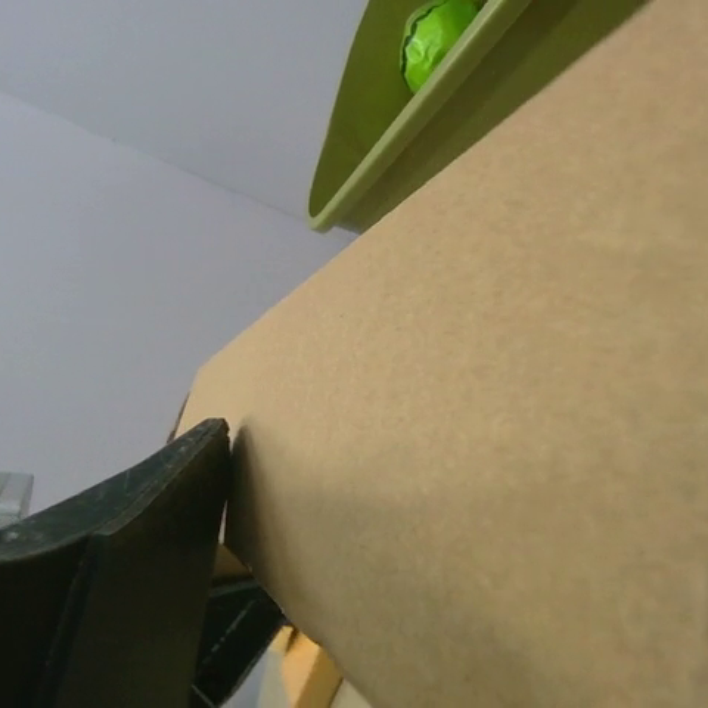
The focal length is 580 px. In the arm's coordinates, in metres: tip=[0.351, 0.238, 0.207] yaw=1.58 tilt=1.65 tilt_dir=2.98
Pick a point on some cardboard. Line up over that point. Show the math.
Cardboard: pixel (525, 424)
Where the gripper would land: (349, 432)
Error right in the picture ≈ 0.064 m
Error up in the picture ≈ -0.058 m
Picture right, in the arm's axes = (cos(yaw), sin(yaw)) = (cos(1.58), sin(1.58)) = (-0.009, 1.000)
Picture up, in the arm's axes = (-sin(yaw), cos(yaw)) = (-1.000, -0.009)
Move = error right × picture right + error up × picture up = 0.064 × (-0.009, 1.000) + (-0.058) × (-1.000, -0.009) = (0.057, 0.065) m
Goal = tip + move = (0.351, 0.238) + (0.057, 0.065) = (0.408, 0.303) m
Distance to move = √(0.057² + 0.065²) = 0.086 m
Lined up before moving (within 0.02 m)? 0.086 ≥ 0.02, so no
